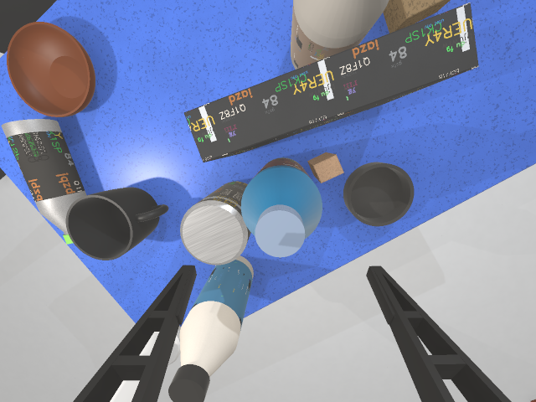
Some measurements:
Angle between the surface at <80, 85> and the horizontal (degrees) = 0
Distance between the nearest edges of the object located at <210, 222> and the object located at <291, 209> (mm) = 4
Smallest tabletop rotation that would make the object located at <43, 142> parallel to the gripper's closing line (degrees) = 77
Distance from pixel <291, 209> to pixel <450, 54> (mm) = 140
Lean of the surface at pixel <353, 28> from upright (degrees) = 31
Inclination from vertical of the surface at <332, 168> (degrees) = 90
